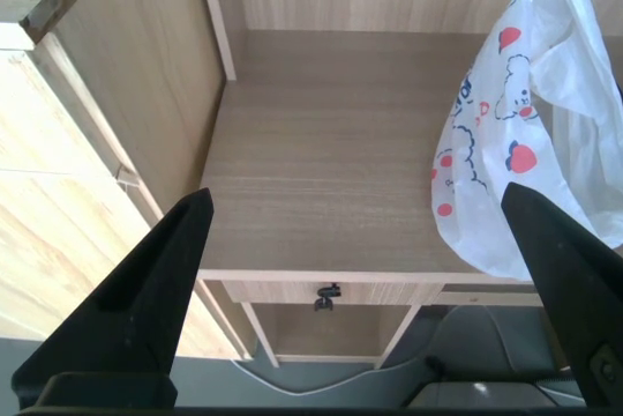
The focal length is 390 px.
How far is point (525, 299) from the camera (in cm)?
55.7
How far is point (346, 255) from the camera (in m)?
0.443
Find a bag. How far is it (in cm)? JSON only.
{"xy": [540, 150], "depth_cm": 34.9}
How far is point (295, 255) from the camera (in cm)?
44.3
